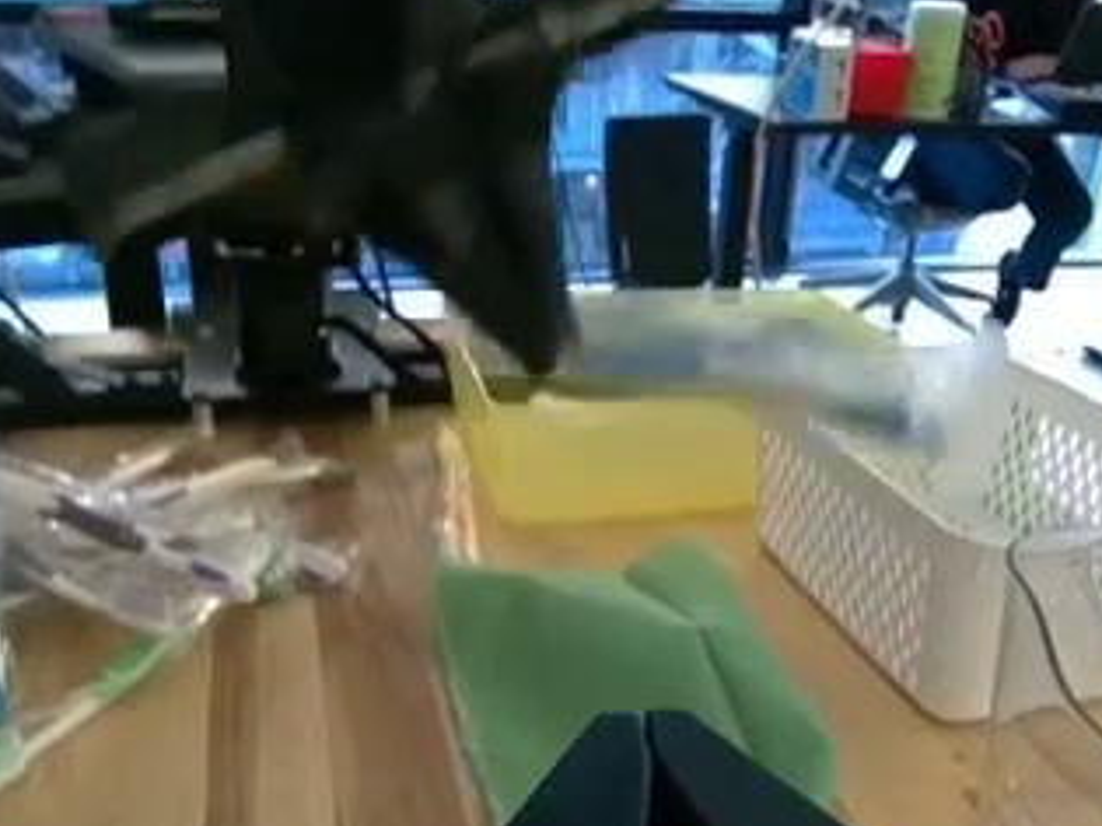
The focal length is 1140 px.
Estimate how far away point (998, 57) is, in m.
2.70
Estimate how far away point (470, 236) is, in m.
0.29
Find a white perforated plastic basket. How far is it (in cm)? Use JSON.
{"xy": [890, 523], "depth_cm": 43.9}
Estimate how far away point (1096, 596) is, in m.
0.41
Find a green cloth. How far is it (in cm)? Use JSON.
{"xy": [571, 645], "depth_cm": 44.9}
